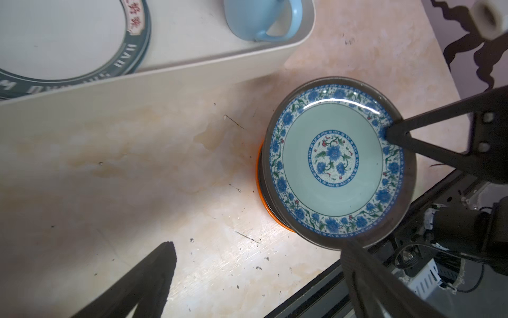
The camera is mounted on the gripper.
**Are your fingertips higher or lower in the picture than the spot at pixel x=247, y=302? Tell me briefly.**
The fingertips are higher in the picture.

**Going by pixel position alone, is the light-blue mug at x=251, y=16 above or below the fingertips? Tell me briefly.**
In the picture, the light-blue mug at x=251, y=16 is above the fingertips.

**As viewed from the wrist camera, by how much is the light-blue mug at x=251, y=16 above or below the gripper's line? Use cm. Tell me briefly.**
Around 12.9cm up, I think.

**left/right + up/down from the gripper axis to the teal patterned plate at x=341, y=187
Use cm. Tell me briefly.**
You'd move 8.9cm right and 2.1cm down.

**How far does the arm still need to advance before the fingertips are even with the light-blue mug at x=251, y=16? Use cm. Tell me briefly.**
Close to 19.4cm.

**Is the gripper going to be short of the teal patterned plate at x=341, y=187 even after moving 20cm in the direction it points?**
Nope.

